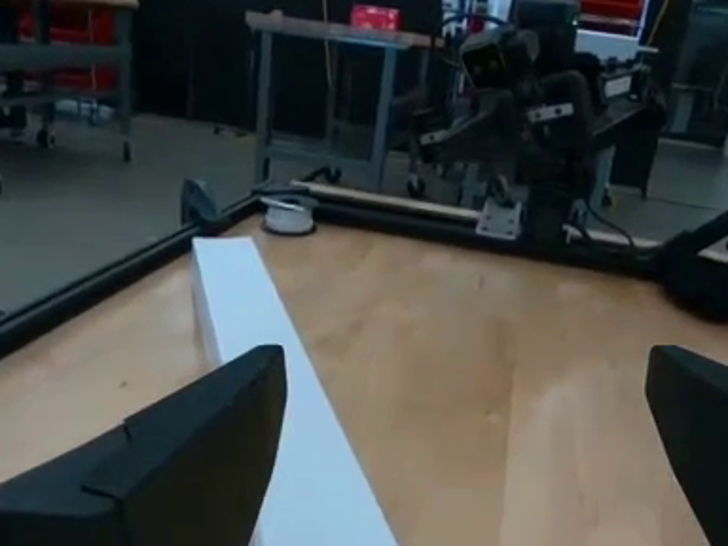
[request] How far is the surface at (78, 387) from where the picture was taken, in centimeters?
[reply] Its depth is about 40.0 cm.
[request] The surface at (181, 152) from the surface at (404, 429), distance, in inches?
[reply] They're about 143.3 in apart.
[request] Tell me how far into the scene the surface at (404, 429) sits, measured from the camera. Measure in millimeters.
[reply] 387 mm, roughly.
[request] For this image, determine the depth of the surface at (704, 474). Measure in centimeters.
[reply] Approximately 8.7 cm.
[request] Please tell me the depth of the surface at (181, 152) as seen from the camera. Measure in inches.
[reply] Approximately 147.9 in.
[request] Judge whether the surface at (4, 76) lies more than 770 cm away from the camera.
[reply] Nope.
